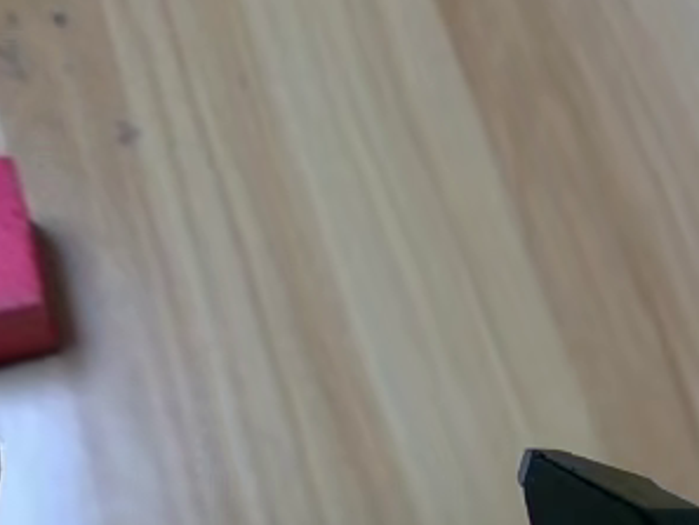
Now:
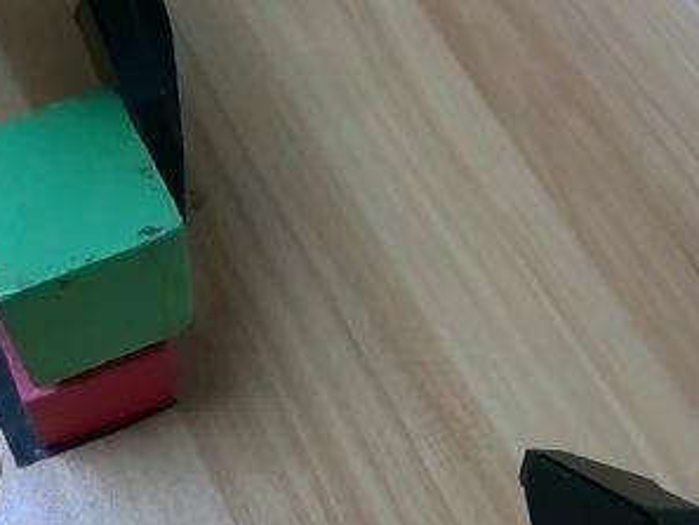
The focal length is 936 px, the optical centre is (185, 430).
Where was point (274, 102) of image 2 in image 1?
[233, 38]
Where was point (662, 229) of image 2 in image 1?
[619, 248]
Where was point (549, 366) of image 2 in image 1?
[462, 376]
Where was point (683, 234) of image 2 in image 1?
[640, 256]
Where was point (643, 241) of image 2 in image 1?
[595, 257]
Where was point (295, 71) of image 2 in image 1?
[263, 7]
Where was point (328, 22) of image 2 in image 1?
out of view
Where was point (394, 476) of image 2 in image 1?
[271, 467]
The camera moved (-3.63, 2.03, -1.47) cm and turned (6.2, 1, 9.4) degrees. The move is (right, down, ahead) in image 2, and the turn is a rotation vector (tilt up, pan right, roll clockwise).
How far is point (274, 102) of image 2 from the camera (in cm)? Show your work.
In image 1: (233, 38)
Lens distortion: small
With the camera's turn undone = (233, 38) rotated by (-6.2, -1, -9.4) degrees = (161, 151)
Disparity in x = 161 - 274 = -113 px
Pixels from centre = 161 - 185 = -24 px
Depth = (focal length * move right - pixels from centre * move ahead) / disparity = (936 * (-3.63) - (-24) * (-1.47)) / (-113) = (-3397.68 - 35.28) / (-113) = -3432.96 / (-113) = 30.4 cm
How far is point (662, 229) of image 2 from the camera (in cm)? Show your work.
In image 1: (619, 248)
Lens distortion: small
With the camera's turn undone = (619, 248) rotated by (-6.2, -1, -9.4) degrees = (565, 287)
Disparity in x = 565 - 662 = -97 px
Pixels from centre = 565 - 185 = 380 px
Depth = (focal length * move right - pixels from centre * move ahead) / disparity = (936 * (-3.63) - 380 * (-1.47)) / (-97) = (-3397.68 - (-558.6)) / (-97) = -2839.08 / (-97) = 29.3 cm
